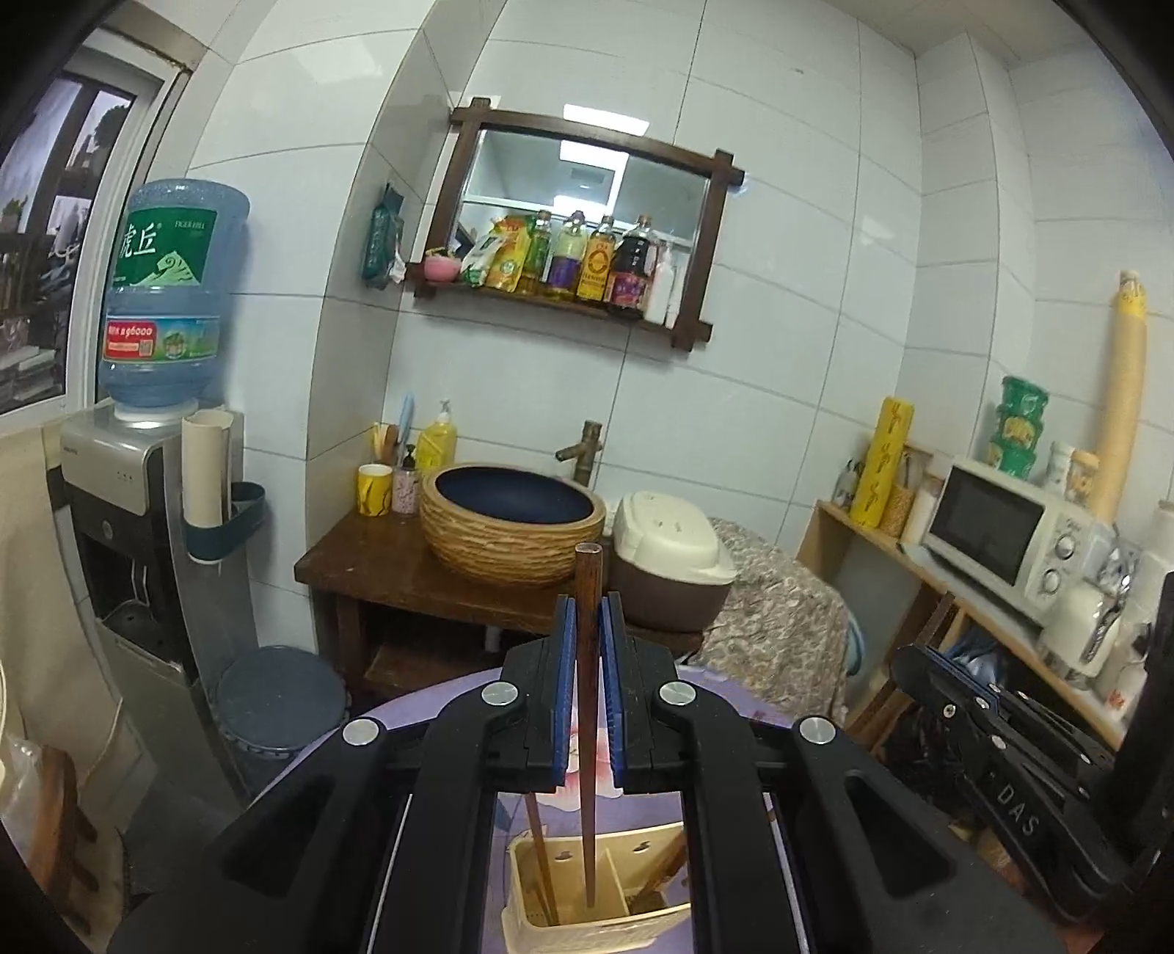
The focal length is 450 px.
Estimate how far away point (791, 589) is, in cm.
81.7
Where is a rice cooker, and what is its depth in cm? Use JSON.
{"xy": [670, 571], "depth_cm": 73.1}
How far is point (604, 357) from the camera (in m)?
1.095
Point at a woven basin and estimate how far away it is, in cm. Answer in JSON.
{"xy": [499, 525], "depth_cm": 74.3}
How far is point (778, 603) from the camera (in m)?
0.819
